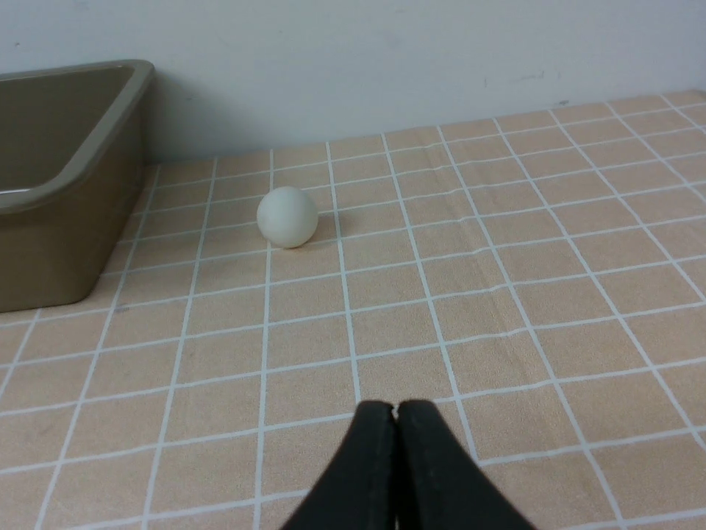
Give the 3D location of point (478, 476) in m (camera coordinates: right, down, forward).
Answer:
(0.016, 0.028, 0.087)

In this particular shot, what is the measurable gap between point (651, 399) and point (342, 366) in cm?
15.0

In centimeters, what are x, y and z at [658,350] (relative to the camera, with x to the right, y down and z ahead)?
(15.2, 4.3, 32.7)

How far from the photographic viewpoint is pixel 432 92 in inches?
22.25

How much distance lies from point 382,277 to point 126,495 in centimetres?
18.6

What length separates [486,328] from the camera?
357mm

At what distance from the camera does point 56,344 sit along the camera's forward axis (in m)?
0.40

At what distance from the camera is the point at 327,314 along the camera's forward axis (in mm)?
384

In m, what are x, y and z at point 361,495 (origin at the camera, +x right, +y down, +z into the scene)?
(0.001, 0.029, 0.082)

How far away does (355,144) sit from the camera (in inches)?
22.32

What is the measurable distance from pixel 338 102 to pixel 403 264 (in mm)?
208

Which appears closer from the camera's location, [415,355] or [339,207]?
[415,355]

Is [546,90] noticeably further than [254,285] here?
Yes

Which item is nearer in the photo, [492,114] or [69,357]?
[69,357]

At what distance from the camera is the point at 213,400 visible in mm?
339

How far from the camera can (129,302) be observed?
0.42 meters

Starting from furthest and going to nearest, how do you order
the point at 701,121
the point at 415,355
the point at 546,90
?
1. the point at 546,90
2. the point at 701,121
3. the point at 415,355

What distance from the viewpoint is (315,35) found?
1.750 ft

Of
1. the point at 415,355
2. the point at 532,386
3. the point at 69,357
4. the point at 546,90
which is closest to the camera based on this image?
the point at 532,386

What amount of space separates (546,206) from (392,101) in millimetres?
183

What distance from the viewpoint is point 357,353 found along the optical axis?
35.3cm

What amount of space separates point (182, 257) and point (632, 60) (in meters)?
0.40

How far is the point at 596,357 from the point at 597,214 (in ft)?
0.45
